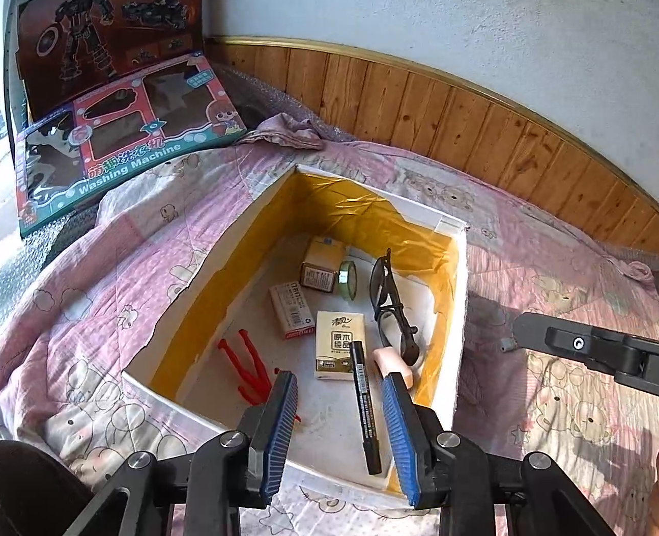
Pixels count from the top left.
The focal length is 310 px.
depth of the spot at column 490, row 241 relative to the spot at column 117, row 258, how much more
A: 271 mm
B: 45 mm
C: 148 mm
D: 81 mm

C

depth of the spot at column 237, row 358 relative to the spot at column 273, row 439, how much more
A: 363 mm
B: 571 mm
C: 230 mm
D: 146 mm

C

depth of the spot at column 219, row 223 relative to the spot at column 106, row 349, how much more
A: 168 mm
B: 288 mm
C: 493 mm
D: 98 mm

A

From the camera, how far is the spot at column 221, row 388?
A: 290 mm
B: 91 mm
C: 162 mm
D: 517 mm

A

